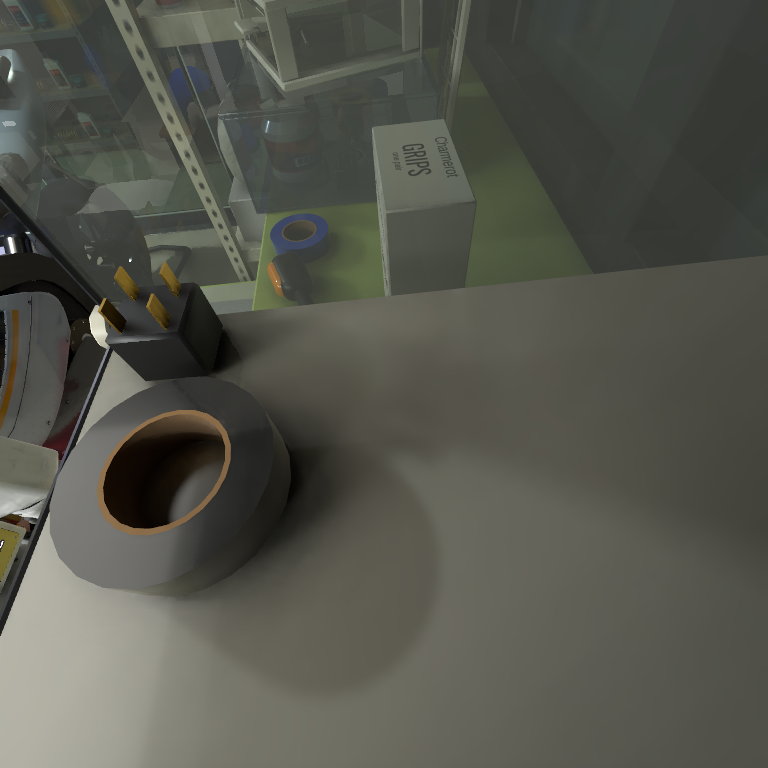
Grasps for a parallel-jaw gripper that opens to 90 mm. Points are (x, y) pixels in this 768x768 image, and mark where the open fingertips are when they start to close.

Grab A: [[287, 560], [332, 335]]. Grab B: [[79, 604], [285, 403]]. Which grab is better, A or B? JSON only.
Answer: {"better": "B", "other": "slips"}

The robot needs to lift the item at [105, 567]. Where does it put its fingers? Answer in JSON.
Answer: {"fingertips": [[72, 618], [274, 386]]}

